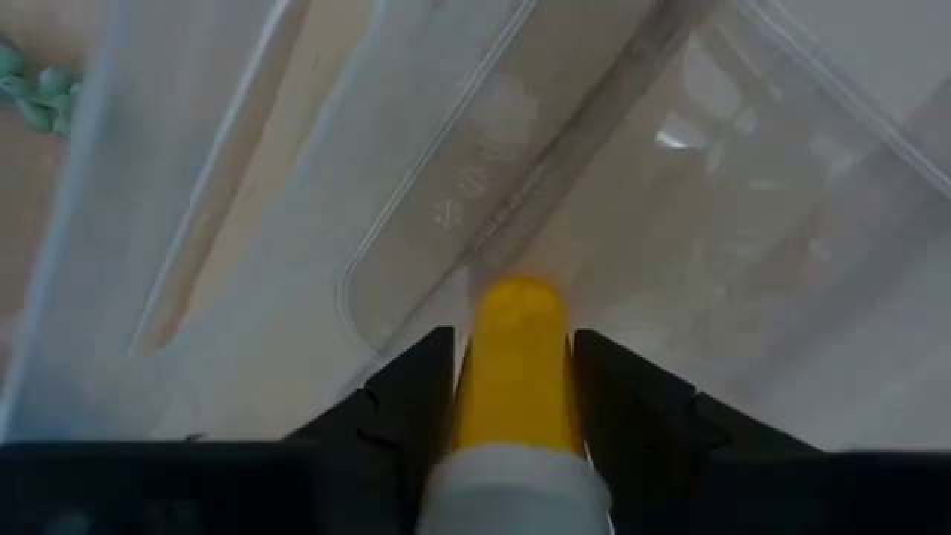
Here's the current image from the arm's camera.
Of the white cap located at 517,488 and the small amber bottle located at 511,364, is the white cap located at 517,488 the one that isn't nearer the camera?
No.
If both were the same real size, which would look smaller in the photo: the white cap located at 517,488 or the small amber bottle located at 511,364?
The small amber bottle.
